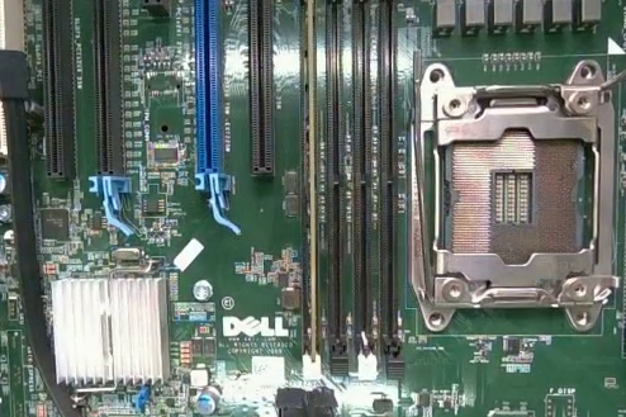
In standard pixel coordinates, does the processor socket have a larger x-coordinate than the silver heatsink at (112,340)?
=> yes
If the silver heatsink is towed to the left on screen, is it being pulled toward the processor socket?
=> no
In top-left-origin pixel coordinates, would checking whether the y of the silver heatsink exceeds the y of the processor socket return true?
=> yes
